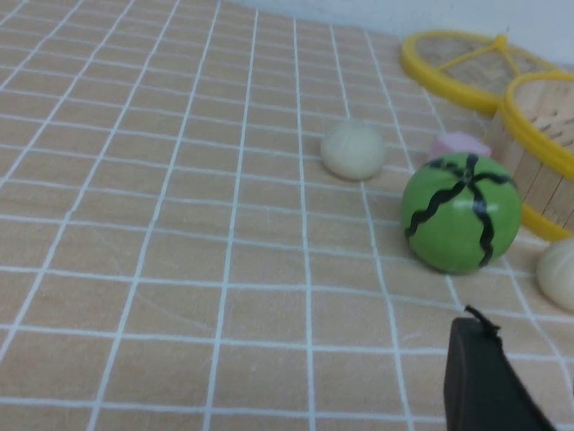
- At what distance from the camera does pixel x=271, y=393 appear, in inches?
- 10.4 in
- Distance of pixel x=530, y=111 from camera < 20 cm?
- no
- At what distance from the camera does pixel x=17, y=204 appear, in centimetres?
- 34.5 cm
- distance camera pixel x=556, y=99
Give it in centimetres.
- 52.3 cm
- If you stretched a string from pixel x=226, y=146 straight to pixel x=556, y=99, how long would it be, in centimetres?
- 33.2 cm
